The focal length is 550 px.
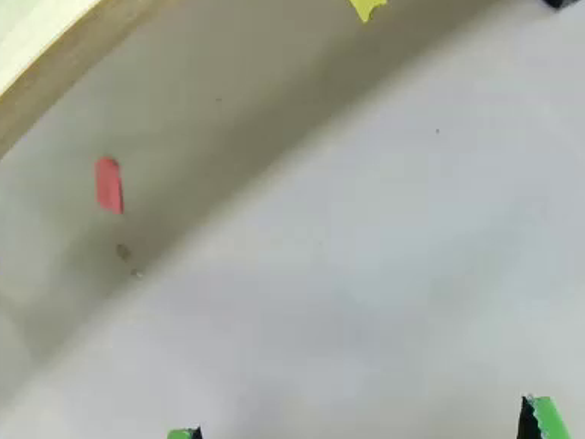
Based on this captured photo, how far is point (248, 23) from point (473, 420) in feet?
0.716

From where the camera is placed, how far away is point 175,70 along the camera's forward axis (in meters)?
0.276

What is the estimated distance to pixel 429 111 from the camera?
242 mm

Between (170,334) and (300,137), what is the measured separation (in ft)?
0.360

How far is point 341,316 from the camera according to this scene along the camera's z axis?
0.773 ft

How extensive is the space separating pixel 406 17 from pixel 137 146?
0.147 metres

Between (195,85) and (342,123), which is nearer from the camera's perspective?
(342,123)

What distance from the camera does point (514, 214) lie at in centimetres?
22.6

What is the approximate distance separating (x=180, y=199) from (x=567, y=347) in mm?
190

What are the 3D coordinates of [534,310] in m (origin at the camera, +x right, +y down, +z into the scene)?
(0.103, 0.038, 0.217)

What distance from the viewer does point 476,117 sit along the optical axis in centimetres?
23.7

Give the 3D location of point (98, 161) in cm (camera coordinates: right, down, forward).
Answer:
(-10.2, -3.2, 27.8)

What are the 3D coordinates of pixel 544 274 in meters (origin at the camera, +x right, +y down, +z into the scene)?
(0.108, 0.022, 0.219)

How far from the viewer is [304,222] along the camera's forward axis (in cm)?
24.6

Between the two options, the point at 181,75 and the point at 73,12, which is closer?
the point at 73,12

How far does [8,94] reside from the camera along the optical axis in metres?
0.100

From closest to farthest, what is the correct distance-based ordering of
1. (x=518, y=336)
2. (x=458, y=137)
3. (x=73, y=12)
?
(x=73, y=12), (x=518, y=336), (x=458, y=137)

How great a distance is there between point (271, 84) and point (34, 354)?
186 mm

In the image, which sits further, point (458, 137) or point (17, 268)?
point (17, 268)

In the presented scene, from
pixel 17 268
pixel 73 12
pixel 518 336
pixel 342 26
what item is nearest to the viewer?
pixel 73 12

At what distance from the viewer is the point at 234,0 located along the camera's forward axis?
0.276 meters

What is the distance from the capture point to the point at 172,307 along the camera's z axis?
0.254 meters

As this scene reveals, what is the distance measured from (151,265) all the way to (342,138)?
0.108 m
